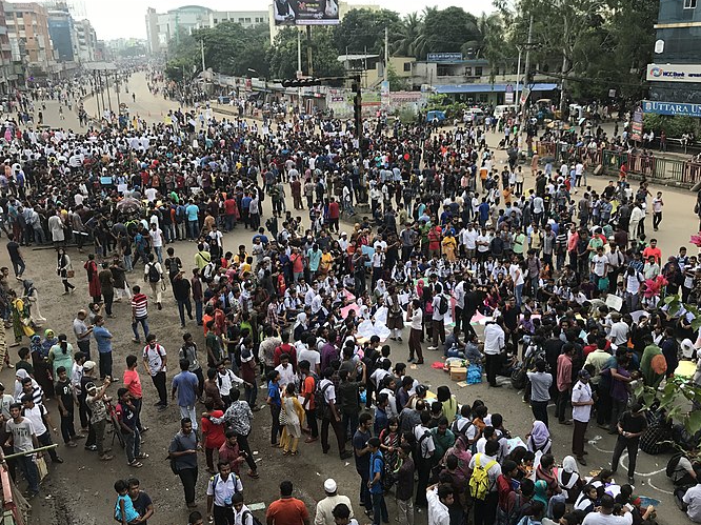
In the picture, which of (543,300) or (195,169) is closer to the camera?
(543,300)

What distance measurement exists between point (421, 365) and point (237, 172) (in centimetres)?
1562

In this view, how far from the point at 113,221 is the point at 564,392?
1352cm

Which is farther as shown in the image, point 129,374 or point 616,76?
point 616,76

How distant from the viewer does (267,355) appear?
1026 cm

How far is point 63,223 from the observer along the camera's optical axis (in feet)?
62.9

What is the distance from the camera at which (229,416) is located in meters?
8.15

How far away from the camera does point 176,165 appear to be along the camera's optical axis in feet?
87.5

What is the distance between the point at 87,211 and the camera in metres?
19.0

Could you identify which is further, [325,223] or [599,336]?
[325,223]

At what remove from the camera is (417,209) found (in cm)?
1927

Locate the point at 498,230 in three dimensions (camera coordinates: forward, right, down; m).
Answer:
(16.00, 3.59, -0.77)

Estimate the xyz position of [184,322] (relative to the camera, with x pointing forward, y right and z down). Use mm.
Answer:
(14011, -3469, 1257)

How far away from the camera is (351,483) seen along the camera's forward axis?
8.61m

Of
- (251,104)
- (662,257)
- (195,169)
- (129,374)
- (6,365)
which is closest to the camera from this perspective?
(129,374)

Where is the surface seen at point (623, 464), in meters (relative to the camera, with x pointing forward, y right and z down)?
(8.58, 3.58, 2.65)

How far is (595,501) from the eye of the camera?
630 centimetres

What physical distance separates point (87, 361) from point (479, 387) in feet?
20.9

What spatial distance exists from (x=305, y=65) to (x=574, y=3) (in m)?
30.9

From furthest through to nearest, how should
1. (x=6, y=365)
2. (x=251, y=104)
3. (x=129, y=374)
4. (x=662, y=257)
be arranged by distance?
(x=251, y=104) > (x=662, y=257) > (x=6, y=365) > (x=129, y=374)

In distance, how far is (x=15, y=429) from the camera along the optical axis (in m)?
8.31

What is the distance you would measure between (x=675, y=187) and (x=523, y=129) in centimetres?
1468

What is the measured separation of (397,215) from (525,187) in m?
8.48
